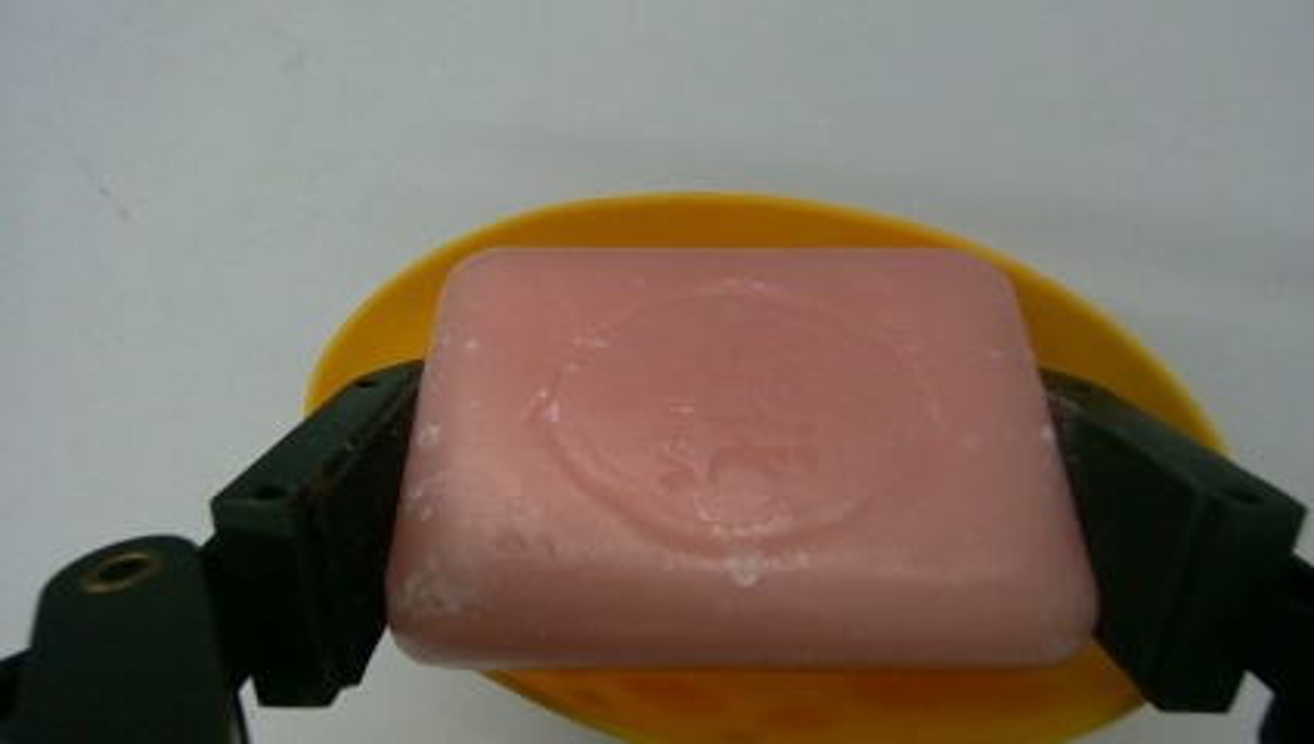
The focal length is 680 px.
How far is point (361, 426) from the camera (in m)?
0.08
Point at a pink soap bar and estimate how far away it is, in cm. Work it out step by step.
Location: (736, 478)
Opposite edges: (409, 459), (1057, 455)
Apparent size = sqrt((1057 - 409)^2 + (459 - 455)^2) = 648 px
Real size: about 7.1 cm
Distance = focal length * real size / apparent size = 680 * 7.1 / 648 = 7.5 cm
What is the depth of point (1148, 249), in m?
0.14
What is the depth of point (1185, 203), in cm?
14.6
